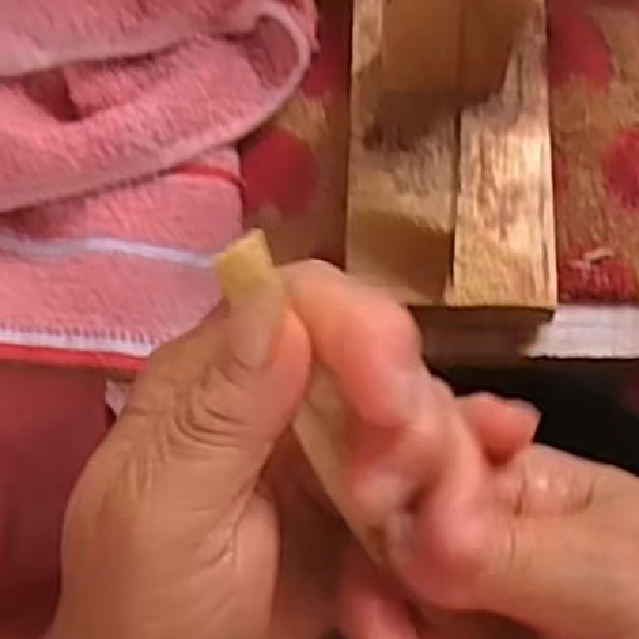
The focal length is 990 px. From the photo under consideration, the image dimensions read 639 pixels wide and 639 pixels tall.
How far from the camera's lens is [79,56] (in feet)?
1.15

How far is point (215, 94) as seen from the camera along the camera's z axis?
0.36 meters

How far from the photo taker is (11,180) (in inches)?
13.60

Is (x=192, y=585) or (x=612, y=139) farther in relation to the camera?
(x=612, y=139)

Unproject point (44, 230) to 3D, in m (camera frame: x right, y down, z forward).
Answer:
(-0.098, -0.032, 0.361)

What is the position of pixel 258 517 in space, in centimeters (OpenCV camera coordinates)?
(-1.3, 4.2, 20.9)

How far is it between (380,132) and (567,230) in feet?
0.25

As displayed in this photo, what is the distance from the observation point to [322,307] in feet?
0.66

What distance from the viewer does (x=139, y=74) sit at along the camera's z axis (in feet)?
1.18

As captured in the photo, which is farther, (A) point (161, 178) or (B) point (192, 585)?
(A) point (161, 178)

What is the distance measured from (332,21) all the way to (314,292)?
0.21m

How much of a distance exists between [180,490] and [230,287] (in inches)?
1.70

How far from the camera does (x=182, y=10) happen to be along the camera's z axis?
1.195 feet

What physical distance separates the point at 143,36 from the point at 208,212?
0.223ft

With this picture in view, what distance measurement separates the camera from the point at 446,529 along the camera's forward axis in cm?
20.5

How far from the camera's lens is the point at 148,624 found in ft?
0.65

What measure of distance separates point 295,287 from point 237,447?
3.5cm

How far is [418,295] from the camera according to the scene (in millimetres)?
325

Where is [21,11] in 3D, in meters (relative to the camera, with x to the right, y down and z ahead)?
(-0.102, -0.105, 0.348)

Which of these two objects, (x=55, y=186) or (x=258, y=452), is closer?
(x=258, y=452)
